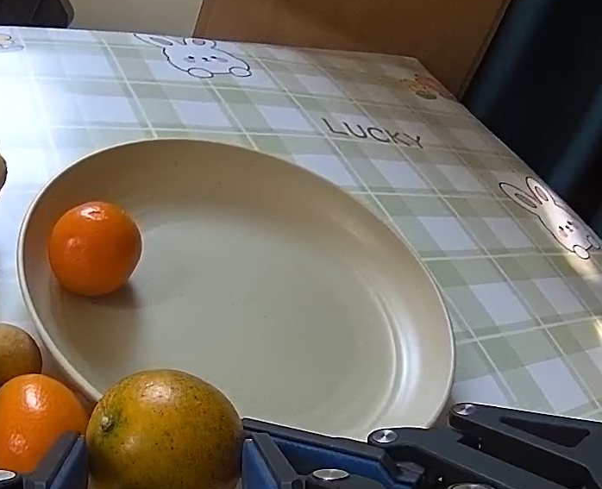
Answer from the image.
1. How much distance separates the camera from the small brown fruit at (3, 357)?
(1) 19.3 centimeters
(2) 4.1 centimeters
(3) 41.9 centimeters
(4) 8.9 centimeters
1
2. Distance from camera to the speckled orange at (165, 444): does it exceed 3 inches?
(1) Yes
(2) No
1
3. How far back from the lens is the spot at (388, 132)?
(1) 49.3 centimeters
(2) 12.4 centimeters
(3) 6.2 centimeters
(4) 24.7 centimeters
1
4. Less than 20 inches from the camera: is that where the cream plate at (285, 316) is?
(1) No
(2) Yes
2
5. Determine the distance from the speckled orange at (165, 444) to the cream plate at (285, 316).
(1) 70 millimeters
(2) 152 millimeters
2
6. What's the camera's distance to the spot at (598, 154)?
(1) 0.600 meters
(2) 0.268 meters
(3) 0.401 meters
1
